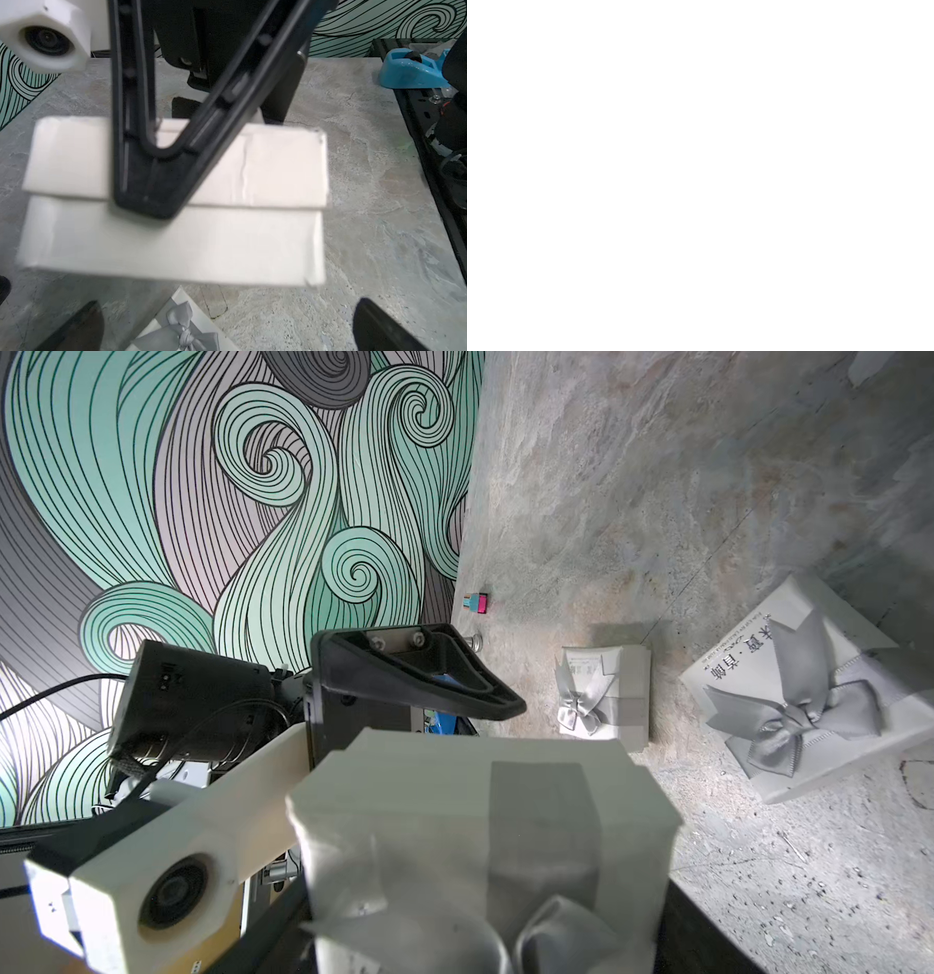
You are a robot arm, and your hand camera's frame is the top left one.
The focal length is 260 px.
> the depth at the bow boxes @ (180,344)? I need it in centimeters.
20.8 centimeters, roughly.
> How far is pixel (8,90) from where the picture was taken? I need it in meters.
About 0.518 meters.
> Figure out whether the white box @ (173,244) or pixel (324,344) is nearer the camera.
The white box @ (173,244) is nearer the lens.
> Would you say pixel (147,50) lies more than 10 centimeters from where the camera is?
nope
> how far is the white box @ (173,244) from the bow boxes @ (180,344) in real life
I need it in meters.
0.187 meters
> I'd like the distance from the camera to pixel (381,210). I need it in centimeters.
Depth: 31.1 centimeters.
